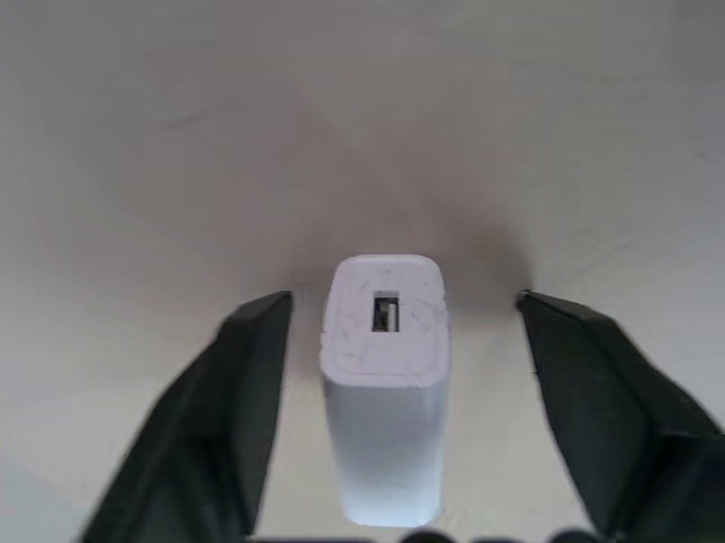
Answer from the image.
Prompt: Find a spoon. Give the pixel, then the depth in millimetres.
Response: not in view

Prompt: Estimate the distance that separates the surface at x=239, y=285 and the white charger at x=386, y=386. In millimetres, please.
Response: 49 mm

